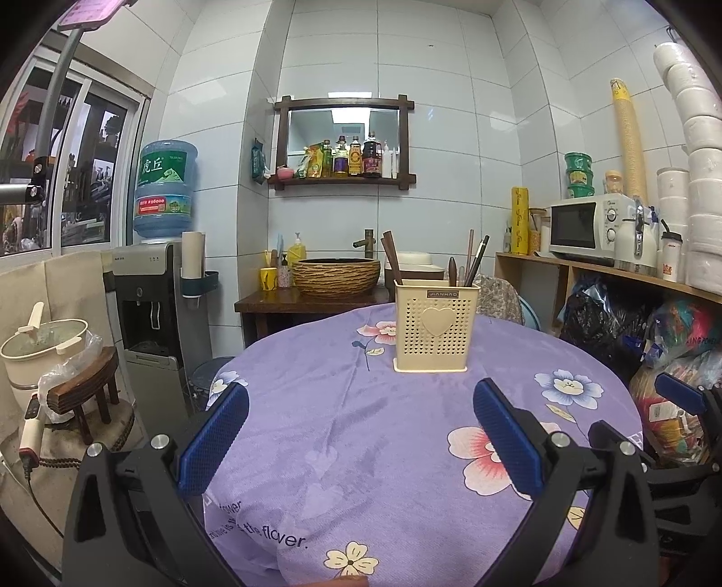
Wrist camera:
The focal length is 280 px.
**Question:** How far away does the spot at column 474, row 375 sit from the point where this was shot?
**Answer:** The depth is 44.7 cm.

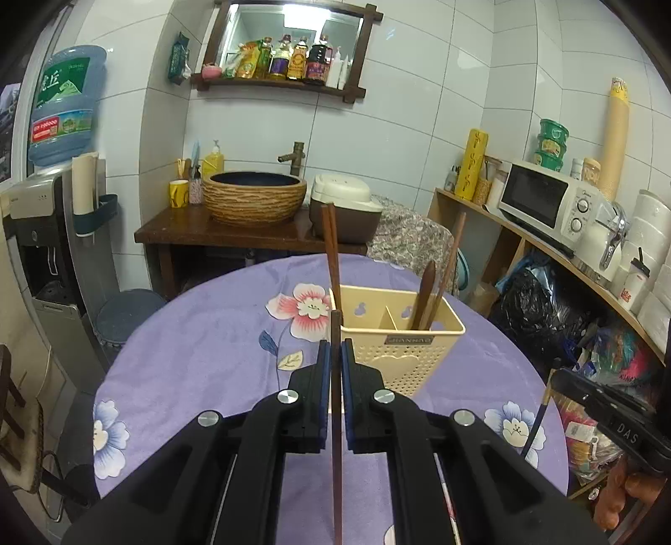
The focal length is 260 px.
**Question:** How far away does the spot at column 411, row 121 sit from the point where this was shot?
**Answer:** The depth is 104.6 cm.

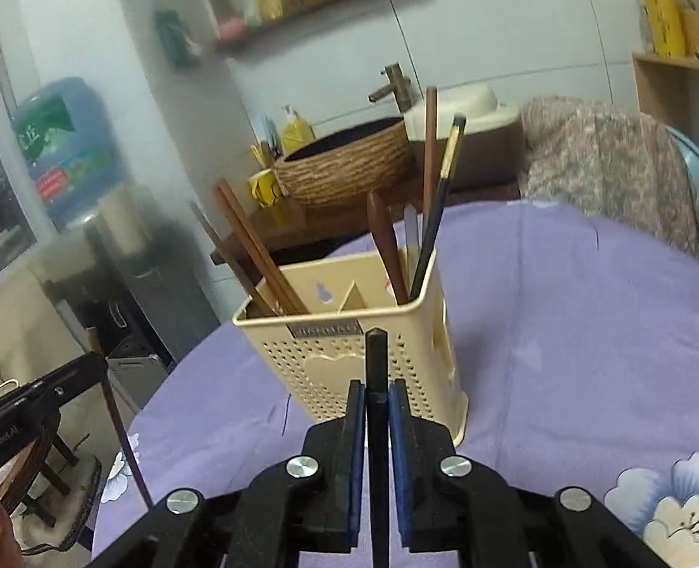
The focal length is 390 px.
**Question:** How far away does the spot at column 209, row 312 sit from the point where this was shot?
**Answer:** The depth is 122.0 cm.

